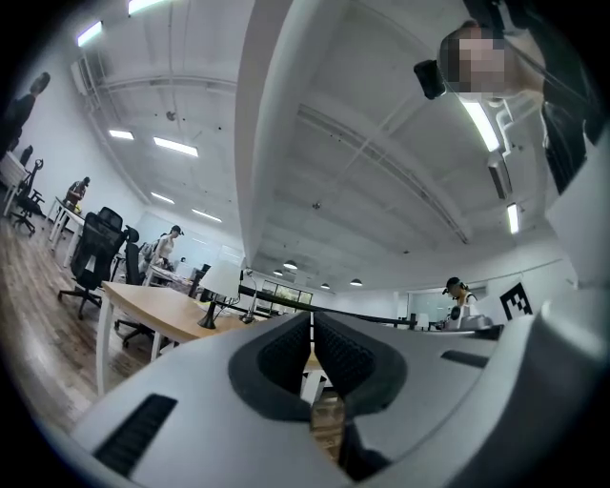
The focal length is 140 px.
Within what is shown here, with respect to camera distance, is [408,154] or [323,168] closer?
[408,154]

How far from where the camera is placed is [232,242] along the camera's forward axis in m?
5.678

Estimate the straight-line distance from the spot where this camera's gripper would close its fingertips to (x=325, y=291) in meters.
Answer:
7.252

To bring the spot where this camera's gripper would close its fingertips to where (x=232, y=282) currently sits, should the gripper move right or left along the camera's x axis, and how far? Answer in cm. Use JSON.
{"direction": "left", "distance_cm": 39.0}

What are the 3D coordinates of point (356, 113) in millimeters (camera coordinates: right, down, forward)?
(704, -1824, 1552)

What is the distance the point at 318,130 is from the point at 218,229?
18.026ft

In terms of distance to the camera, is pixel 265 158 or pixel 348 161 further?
pixel 348 161

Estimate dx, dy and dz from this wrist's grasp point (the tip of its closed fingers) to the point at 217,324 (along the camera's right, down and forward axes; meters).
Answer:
(-0.534, 0.427, 0.599)

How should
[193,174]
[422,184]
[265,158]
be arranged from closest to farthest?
[265,158], [422,184], [193,174]

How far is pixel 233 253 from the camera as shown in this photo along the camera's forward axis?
5.548 meters

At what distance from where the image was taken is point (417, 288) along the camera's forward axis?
501.1 cm

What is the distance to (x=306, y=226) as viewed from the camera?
4.931m

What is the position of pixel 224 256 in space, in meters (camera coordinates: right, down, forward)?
(-3.305, 0.532, 5.327)

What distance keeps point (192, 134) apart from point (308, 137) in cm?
287.5

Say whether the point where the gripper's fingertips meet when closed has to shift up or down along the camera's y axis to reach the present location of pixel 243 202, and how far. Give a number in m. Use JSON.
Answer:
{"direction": "up", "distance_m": 0.690}

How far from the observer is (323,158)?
251.8 centimetres

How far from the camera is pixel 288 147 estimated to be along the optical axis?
245.3cm

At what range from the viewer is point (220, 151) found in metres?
2.859

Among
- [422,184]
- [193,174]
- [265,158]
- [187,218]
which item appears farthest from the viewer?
[187,218]

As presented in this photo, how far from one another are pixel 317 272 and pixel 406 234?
4.421 metres

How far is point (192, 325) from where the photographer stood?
527mm

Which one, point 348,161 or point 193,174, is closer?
point 348,161

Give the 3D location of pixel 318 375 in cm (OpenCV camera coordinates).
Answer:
(6.4, 70.0, 60.8)

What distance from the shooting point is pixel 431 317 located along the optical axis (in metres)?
4.381

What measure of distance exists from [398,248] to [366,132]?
14.088 ft

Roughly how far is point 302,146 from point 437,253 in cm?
574.8

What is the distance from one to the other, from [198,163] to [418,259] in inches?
321.20
